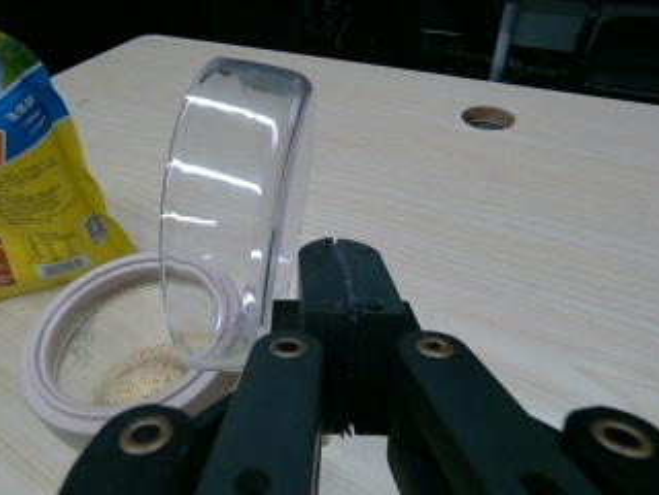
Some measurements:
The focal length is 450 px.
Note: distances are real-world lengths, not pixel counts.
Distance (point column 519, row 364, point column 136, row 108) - 46.0 centimetres
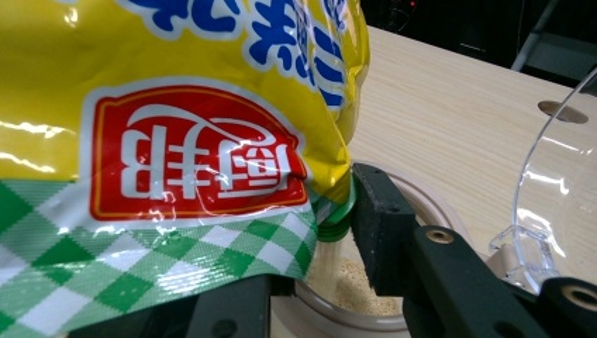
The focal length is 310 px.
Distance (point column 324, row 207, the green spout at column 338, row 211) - 0.7 centimetres
